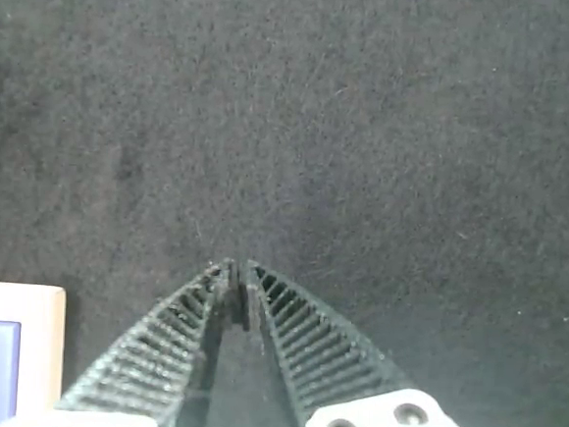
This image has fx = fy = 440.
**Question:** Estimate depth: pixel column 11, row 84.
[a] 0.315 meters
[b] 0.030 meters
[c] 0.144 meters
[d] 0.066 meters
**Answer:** [c] 0.144 meters

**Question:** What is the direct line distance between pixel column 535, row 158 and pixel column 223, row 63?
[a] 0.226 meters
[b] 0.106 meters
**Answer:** [b] 0.106 meters

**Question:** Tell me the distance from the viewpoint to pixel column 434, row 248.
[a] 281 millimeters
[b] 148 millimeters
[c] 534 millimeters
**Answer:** [b] 148 millimeters

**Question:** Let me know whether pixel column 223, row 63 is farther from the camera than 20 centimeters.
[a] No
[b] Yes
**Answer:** [a] No

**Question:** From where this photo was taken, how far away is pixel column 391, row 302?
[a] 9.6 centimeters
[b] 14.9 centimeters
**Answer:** [b] 14.9 centimeters

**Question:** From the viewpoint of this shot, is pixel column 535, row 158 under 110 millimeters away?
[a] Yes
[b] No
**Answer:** [b] No

